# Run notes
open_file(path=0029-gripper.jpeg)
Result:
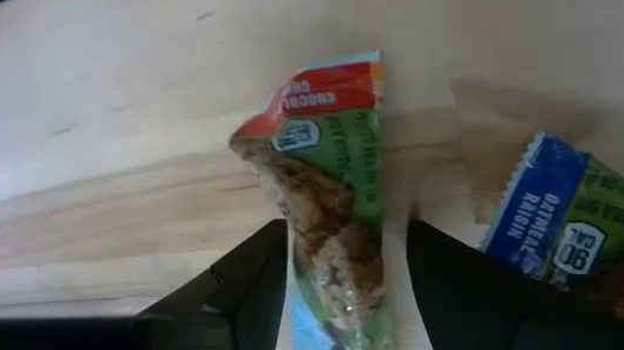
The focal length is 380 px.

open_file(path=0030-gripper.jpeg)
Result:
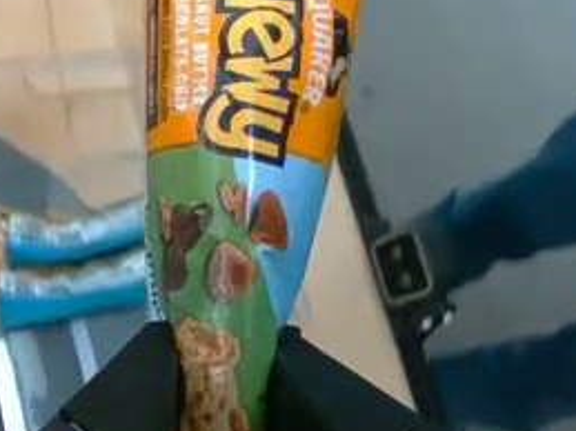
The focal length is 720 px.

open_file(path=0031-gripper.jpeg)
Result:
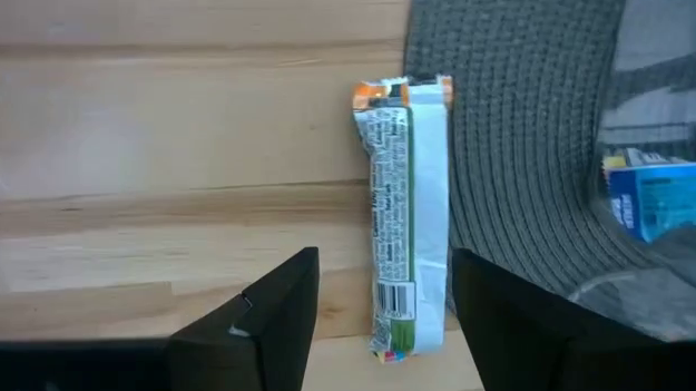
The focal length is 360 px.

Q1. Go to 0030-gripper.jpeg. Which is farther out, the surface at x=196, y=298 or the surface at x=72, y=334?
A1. the surface at x=72, y=334

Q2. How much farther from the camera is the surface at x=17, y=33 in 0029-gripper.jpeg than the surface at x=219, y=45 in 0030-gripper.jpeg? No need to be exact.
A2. 34 mm

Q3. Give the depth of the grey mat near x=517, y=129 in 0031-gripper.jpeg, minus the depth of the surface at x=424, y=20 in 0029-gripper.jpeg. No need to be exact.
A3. 74 mm

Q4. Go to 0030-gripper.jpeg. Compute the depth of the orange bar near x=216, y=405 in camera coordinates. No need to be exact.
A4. about 93 mm

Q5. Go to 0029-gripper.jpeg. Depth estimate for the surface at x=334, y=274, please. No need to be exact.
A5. about 99 mm

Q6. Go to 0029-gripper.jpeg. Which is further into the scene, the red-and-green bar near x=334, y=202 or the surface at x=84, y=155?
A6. the surface at x=84, y=155

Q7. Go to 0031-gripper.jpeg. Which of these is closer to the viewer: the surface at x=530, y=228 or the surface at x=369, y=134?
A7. the surface at x=369, y=134

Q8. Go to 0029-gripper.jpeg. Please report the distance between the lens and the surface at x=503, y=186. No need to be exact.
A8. about 100 mm

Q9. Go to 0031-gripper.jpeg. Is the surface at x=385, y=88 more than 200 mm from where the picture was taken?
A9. no

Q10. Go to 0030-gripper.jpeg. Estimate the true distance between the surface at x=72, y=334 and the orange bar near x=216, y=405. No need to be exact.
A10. about 340 mm

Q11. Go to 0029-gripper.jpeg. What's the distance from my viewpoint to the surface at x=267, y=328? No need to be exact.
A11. about 80 mm

